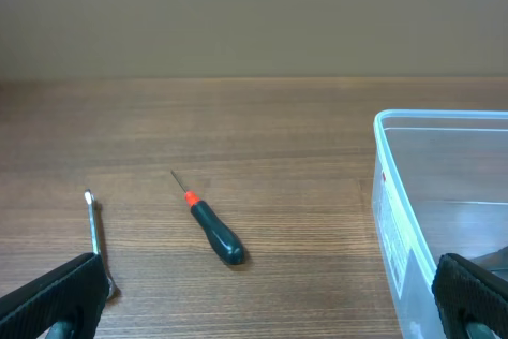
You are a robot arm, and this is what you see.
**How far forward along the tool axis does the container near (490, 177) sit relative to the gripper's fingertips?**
About 8.3 inches.

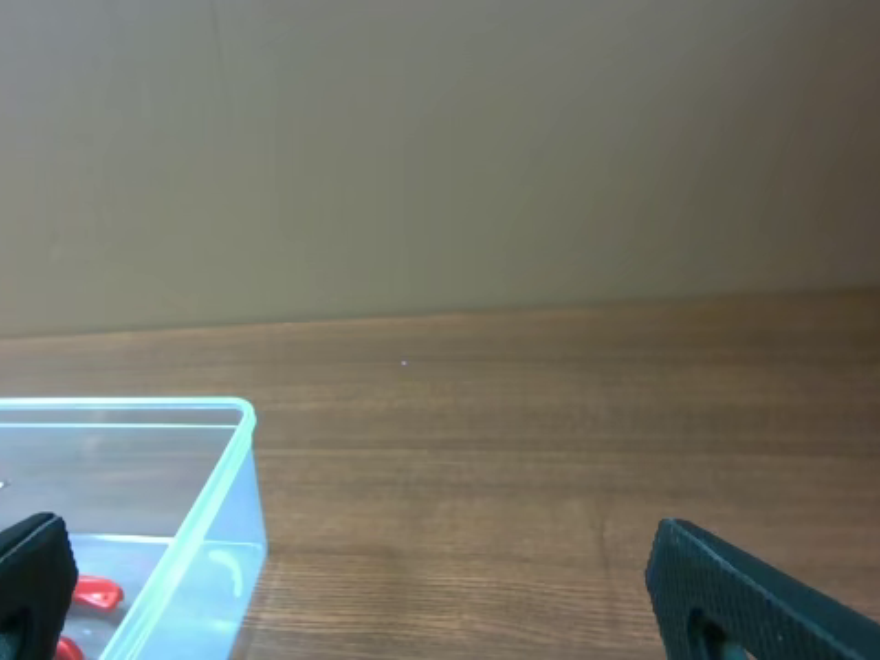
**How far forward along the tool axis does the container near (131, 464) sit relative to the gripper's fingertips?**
About 8.4 inches.

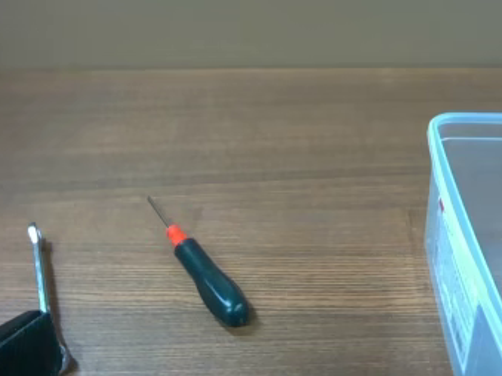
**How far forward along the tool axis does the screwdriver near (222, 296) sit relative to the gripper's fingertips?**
About 6.2 inches.

